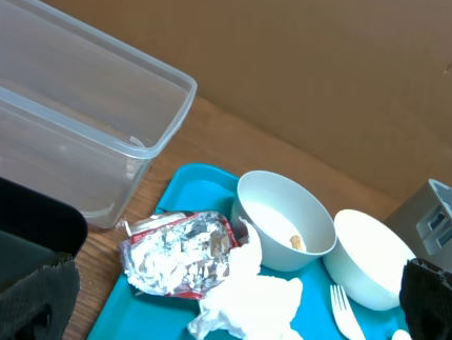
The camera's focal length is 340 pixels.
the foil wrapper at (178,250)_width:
85 mm
